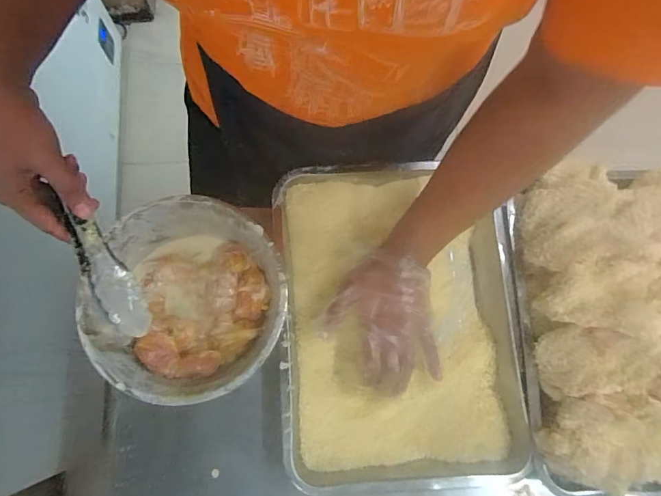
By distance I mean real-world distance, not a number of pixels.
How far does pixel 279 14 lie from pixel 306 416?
0.416 metres

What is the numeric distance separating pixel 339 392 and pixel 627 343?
31.0cm

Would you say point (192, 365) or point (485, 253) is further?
point (485, 253)

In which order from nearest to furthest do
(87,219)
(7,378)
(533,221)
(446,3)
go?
1. (446,3)
2. (87,219)
3. (533,221)
4. (7,378)

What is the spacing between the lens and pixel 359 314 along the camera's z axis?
492 mm

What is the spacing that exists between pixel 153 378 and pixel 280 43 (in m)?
0.368

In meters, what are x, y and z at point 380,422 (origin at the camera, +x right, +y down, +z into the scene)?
(0.059, 0.213, 0.523)

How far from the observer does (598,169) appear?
57.2 centimetres

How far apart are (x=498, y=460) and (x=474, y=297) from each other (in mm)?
193

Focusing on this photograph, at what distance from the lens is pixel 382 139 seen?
545 millimetres

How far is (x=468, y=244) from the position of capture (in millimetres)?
581

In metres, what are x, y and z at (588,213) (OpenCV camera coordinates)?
(0.296, -0.039, 0.518)

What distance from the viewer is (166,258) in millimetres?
542

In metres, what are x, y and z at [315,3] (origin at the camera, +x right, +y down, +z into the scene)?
(-0.009, -0.140, 0.252)

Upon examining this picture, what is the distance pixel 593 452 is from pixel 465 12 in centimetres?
43.9

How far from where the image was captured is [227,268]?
0.516 metres

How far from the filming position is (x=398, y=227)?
49.5 cm

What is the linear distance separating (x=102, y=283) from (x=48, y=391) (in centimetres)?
70.3

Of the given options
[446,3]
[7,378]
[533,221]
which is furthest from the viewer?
[7,378]

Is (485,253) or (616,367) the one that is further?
(485,253)

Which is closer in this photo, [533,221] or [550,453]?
[550,453]

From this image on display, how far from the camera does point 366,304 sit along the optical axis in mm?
491

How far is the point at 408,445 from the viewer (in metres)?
0.516
